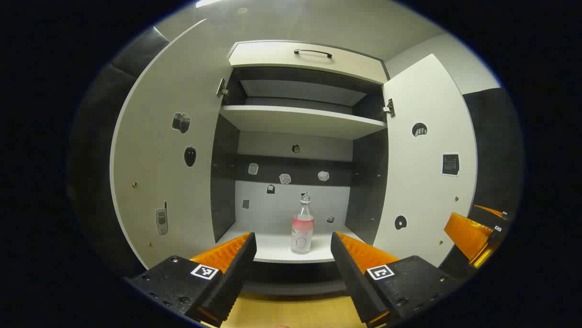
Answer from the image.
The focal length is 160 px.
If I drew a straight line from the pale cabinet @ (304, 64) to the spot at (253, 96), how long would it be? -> roughly 33.9 centimeters
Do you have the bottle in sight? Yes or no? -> yes
